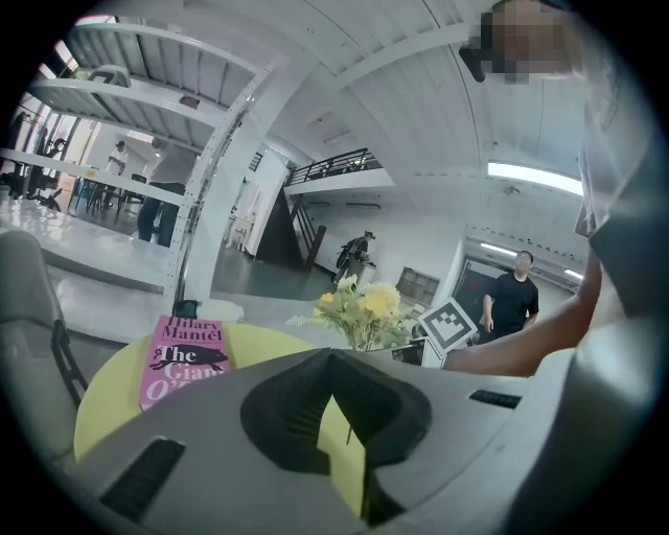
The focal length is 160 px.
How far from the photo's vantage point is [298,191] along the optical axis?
5.036 meters

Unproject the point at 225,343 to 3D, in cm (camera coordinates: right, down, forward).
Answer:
(-25.7, 18.0, 30.4)

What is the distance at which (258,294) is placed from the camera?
1738 millimetres

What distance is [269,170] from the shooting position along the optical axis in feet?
11.857

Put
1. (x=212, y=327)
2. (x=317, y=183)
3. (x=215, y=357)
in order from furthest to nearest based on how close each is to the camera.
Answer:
(x=317, y=183) → (x=212, y=327) → (x=215, y=357)

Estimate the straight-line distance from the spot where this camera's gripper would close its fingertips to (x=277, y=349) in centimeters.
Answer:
40.6

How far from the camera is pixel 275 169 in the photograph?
10.847ft

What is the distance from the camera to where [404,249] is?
3.600m

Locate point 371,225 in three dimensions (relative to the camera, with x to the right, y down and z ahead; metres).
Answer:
(1.024, -1.163, 4.265)

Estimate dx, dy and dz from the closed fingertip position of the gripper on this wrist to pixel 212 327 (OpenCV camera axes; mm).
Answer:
(-321, 103, 220)

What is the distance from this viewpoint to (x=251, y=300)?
1585 mm

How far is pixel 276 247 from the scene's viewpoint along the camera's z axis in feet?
12.889

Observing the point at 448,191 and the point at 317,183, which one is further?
the point at 317,183

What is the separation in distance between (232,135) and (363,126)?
1571mm

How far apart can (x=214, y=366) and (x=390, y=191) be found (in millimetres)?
3941

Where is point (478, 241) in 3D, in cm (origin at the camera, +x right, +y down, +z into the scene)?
(402.7, -69.7, 350.8)

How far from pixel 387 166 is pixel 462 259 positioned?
4.819 metres

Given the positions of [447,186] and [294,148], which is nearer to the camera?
[447,186]

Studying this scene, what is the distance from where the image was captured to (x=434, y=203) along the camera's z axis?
2.979 meters

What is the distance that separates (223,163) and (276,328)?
1.670 meters

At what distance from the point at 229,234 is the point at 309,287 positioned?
2341 mm

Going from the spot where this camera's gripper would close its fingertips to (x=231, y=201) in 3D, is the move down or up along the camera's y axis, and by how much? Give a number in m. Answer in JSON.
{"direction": "up", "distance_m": 0.562}

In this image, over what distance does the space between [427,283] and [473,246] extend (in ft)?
8.383

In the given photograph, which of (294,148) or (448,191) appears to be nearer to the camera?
(448,191)

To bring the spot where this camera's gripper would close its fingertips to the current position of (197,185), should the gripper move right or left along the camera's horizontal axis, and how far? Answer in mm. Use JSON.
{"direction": "left", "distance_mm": 669}

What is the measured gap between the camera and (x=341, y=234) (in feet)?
15.952

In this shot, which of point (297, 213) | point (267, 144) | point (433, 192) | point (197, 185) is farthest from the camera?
point (267, 144)
